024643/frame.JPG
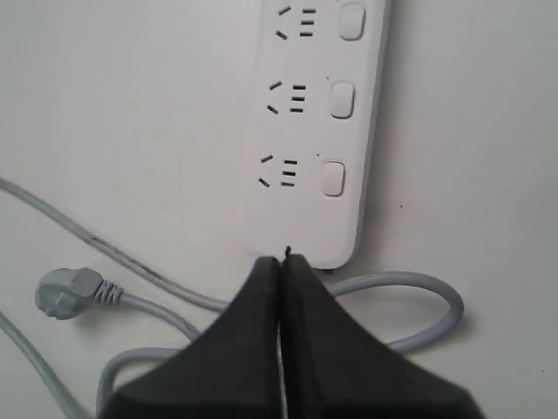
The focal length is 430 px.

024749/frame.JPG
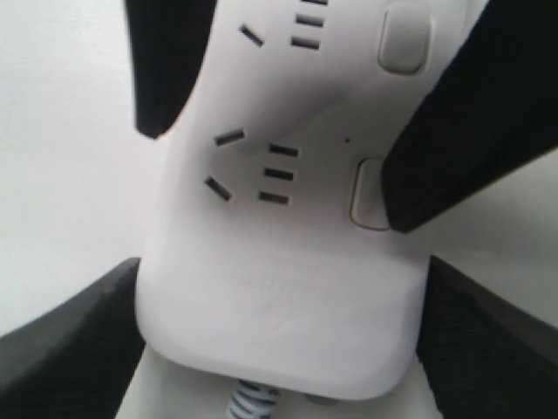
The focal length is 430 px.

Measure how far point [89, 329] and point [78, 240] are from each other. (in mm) 56 mm.
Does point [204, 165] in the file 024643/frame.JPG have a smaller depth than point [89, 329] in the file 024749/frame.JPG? Nope.
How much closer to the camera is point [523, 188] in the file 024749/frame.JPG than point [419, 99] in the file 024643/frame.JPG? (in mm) 105 mm.
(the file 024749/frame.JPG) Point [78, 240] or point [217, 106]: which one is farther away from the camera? Point [78, 240].
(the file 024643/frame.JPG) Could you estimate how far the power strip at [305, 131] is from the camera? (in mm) 232 mm.
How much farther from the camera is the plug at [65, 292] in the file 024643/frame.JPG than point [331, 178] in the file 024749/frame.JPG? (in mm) 175 mm.
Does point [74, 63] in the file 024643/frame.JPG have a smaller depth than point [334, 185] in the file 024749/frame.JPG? Nope.
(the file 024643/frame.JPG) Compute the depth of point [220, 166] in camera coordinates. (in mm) 277 mm.
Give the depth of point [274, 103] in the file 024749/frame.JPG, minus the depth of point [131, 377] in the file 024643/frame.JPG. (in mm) -195 mm.
